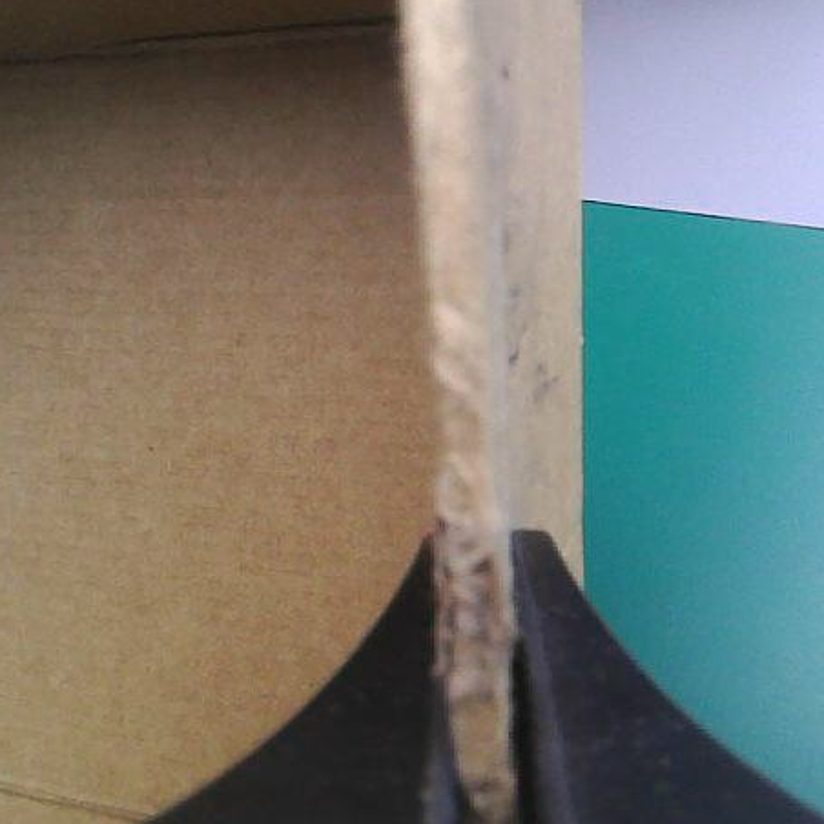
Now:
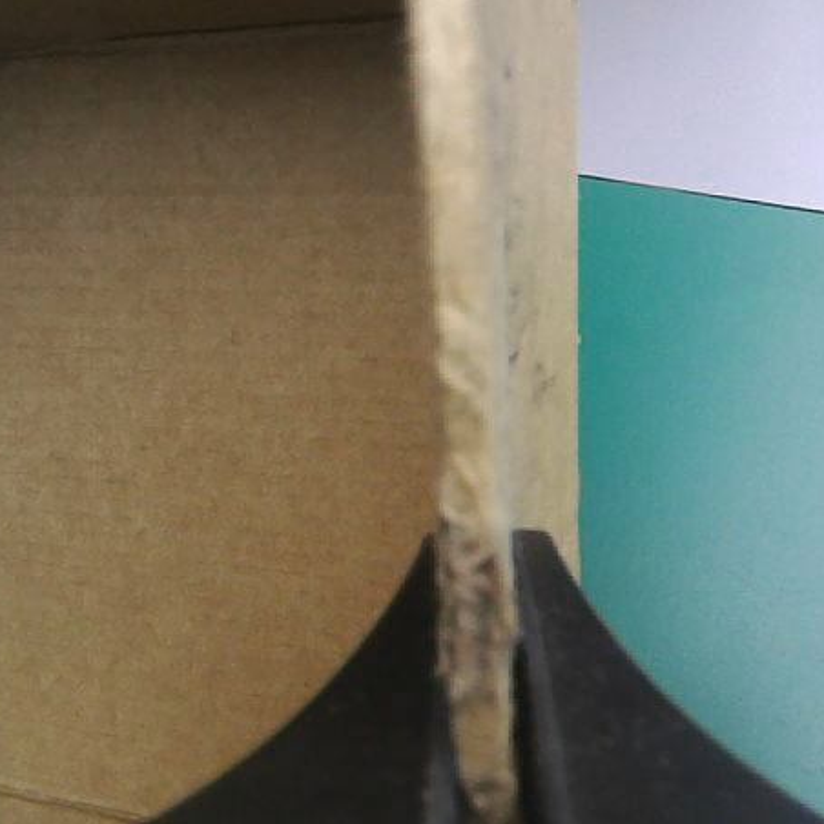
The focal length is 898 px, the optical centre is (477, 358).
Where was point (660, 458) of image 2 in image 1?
[779, 467]
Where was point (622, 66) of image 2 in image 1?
[738, 113]
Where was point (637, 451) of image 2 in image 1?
[756, 460]
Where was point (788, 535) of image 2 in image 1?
out of view
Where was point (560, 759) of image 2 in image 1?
on the gripper
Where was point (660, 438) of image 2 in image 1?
[779, 449]
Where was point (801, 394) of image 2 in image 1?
out of view
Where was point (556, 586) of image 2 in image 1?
on the gripper
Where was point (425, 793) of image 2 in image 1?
on the gripper
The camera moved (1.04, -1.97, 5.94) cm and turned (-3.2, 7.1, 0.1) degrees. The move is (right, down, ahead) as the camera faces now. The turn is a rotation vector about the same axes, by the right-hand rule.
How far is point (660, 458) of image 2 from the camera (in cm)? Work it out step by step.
Match in image 1: (779, 467)
Lens distortion: small
With the camera's turn undone = (779, 467) rotated by (3.2, -7.1, -0.1) degrees = (658, 413)
Parallax in y = 413 - 458 = -45 px
Pixels from centre = 413 - 358 = 55 px
Depth = (focal length · move down - pixels from centre · move ahead) / parallax = (898 · (-1.97) - 55 · 5.94) / (-45) = (-1769.06 - 326.7) / (-45) = -2095.76 / (-45) = 46.6 cm
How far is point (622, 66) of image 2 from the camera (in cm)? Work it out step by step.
Match in image 1: (738, 113)
Lens distortion: small
With the camera's turn undone = (738, 113) rotated by (3.2, -7.1, -0.1) degrees = (624, 65)
Parallax in x = 624 - 622 = 2 px, too small to triangulate
Depth ≈ 60.3 cm
